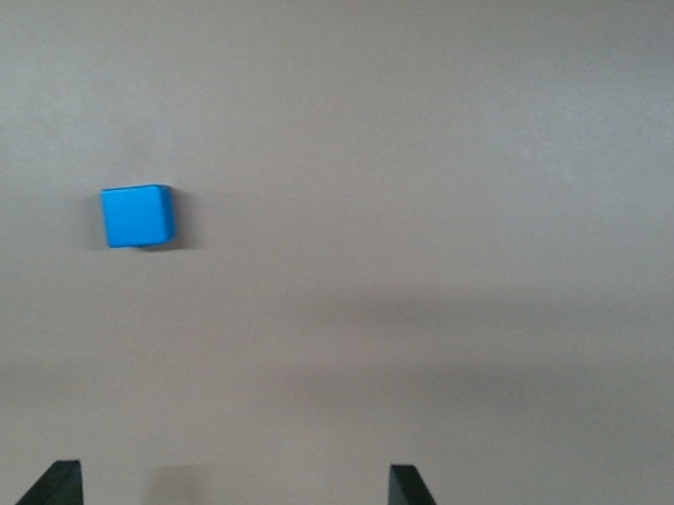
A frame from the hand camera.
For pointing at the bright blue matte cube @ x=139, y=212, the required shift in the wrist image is up.
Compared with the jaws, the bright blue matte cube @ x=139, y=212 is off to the left.
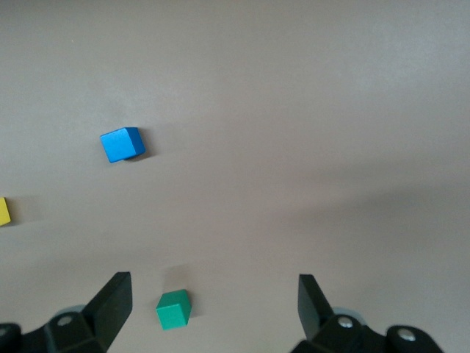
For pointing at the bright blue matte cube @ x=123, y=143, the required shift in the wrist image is up.
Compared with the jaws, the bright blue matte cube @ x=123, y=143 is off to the left.
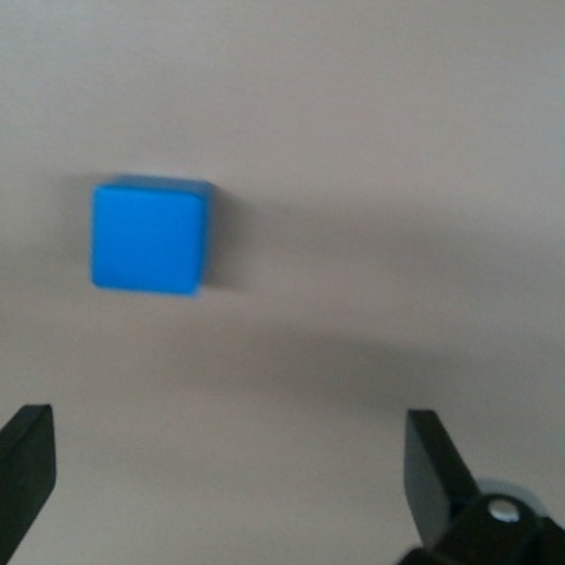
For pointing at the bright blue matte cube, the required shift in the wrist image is up.
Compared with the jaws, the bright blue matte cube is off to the left.
